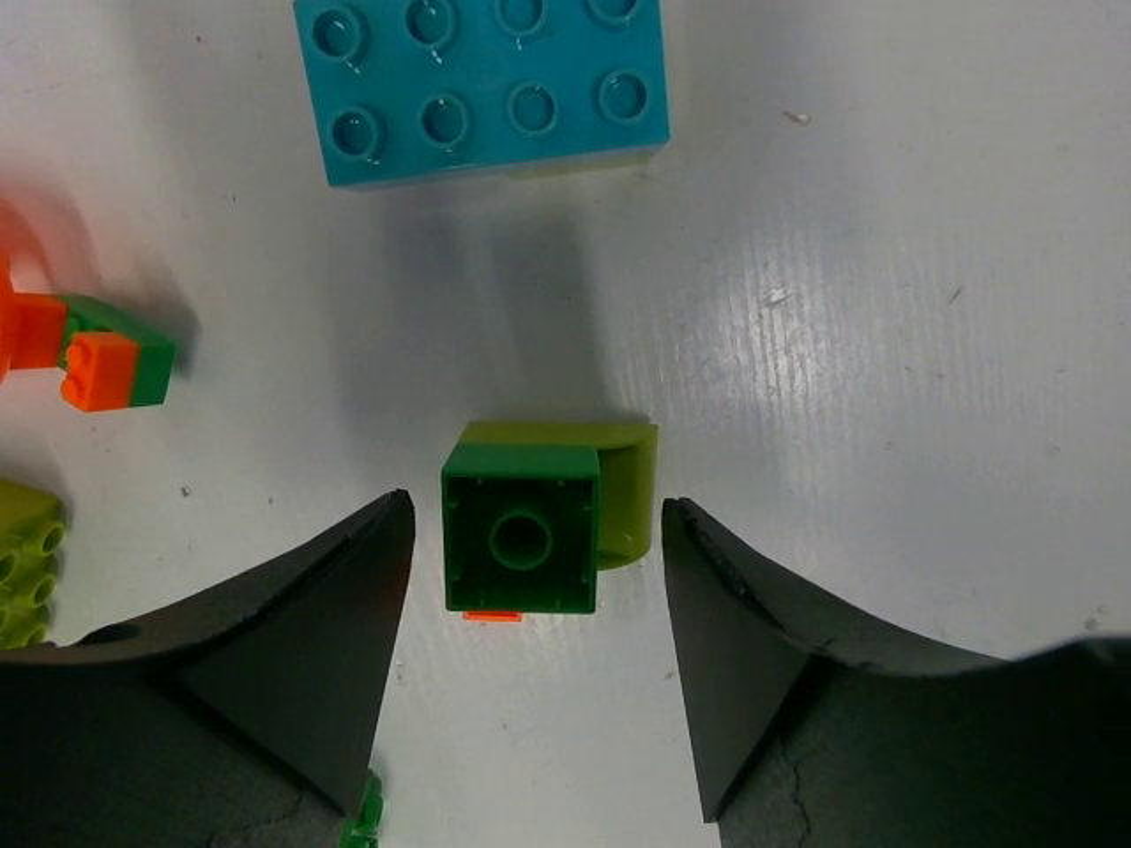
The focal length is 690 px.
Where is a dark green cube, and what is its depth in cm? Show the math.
Position in the image: (520, 530)
Opposite edges: (520, 446), (520, 610)
Size in the image = 610 - 446 = 164 px
Actual size: about 3.4 cm
Depth = focal length * actual size / size in the image = 690 * 3.4 / 164 = 14.3 cm
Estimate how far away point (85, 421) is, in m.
0.179
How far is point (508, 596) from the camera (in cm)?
14.3
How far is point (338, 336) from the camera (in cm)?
17.2
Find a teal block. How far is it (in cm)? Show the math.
Position in the image: (481, 80)
Opposite edges: (310, 93), (667, 93)
Size in the image = 667 - 310 = 357 px
Actual size: about 6.4 cm
Depth = focal length * actual size / size in the image = 690 * 6.4 / 357 = 12.4 cm
